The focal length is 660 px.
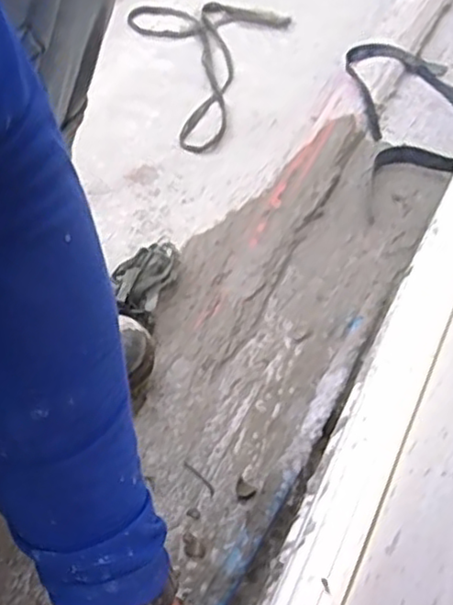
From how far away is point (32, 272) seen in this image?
0.890ft

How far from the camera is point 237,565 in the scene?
1.760 ft

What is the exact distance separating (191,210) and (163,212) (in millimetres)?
38

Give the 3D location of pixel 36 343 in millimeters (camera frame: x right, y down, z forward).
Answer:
(-83, 18, 279)

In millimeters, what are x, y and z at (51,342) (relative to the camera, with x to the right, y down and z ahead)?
(-76, 18, 282)

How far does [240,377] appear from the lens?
749 millimetres

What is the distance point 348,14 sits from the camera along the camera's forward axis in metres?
1.25

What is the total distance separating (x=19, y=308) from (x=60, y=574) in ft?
0.50

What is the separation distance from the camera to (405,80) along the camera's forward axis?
1.15 meters

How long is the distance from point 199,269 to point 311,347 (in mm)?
175

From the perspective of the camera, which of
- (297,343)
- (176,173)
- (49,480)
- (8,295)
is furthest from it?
(176,173)

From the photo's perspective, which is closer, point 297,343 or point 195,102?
point 297,343

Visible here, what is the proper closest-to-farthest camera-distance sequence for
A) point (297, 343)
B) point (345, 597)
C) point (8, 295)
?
point (8, 295)
point (345, 597)
point (297, 343)

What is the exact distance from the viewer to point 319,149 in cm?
102.8

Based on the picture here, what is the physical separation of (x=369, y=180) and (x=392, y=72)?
0.23 m

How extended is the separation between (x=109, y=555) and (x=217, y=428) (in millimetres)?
381

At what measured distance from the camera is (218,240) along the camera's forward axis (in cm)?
89.0

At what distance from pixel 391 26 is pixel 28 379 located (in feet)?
3.52

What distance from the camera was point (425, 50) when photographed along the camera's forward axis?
1.26 metres

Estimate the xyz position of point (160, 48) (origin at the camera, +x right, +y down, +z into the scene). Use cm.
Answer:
(-11.6, -38.7, 115.1)

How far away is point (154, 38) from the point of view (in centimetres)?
116.7

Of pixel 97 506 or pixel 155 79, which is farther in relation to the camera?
pixel 155 79

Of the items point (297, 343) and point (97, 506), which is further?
point (297, 343)
